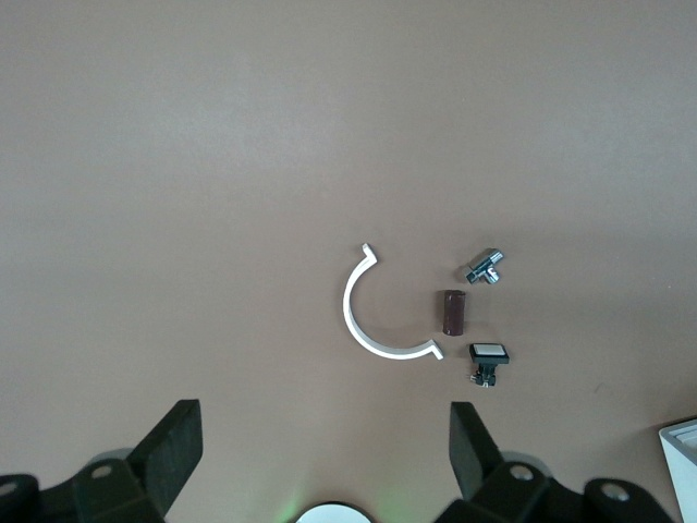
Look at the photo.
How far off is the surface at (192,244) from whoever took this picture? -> about 62.9 cm
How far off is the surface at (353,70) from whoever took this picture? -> about 56.0 cm
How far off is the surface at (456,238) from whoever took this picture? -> about 59.8 cm
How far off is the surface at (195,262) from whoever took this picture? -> about 63.4 cm
